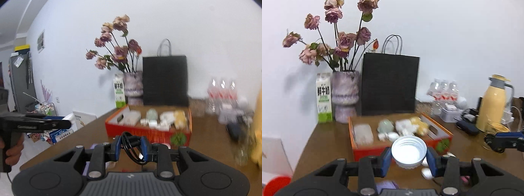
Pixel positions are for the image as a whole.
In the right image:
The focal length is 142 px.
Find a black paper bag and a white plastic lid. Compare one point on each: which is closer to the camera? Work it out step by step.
Black paper bag: at (390, 83), depth ≈ 61.3 cm
White plastic lid: at (409, 153), depth ≈ 14.0 cm
Compare the depths: 14.0 < 61.3
Answer: white plastic lid
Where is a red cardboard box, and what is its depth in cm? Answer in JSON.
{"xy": [365, 151], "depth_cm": 33.8}
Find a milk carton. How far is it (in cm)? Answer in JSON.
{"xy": [324, 98], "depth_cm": 55.0}
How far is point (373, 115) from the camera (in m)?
0.64
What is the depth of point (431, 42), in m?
0.70
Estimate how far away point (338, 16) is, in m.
0.33
